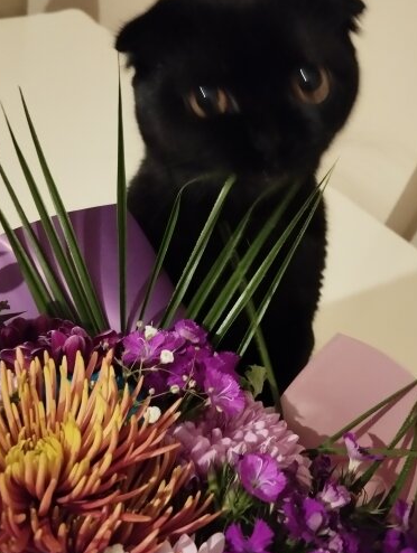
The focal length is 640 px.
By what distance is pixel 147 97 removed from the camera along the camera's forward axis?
1.83ft

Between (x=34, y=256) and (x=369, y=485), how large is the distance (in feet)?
0.96

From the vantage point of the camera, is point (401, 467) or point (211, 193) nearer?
point (401, 467)

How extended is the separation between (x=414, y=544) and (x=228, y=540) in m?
0.11

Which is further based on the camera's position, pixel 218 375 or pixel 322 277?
pixel 322 277

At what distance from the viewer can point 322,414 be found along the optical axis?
46 cm

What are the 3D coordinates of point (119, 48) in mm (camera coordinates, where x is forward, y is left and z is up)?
(568, 79, 202)

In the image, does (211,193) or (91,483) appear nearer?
(91,483)

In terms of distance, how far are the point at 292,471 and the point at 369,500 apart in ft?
0.20

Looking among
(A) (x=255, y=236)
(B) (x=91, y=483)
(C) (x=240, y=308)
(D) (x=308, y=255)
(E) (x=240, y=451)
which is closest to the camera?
(B) (x=91, y=483)

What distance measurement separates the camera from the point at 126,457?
307mm

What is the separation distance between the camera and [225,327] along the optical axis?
46 cm

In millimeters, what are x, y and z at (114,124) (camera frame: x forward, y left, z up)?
(860, 125, 203)

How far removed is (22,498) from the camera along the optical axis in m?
0.29

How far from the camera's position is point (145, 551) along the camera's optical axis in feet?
0.97

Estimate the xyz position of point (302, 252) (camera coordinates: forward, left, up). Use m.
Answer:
(0.67, -0.10, 0.03)

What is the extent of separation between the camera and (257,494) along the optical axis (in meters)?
0.33

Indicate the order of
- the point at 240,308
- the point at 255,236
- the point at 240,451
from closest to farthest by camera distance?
the point at 240,451 < the point at 240,308 < the point at 255,236

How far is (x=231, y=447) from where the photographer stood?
0.36m

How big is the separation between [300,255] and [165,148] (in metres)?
0.19

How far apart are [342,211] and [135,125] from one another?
297mm

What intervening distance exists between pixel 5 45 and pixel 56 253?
0.68m

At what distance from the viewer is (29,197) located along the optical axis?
2.74 ft
